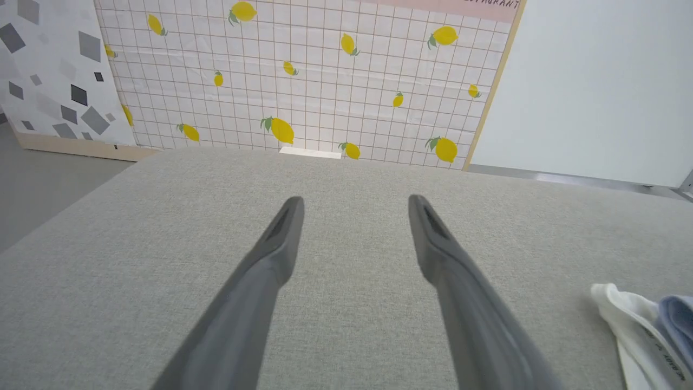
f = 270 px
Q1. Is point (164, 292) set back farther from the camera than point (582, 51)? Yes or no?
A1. No.

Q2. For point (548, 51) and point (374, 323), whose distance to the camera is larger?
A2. point (548, 51)

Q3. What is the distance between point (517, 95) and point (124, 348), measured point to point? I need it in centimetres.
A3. 126.1

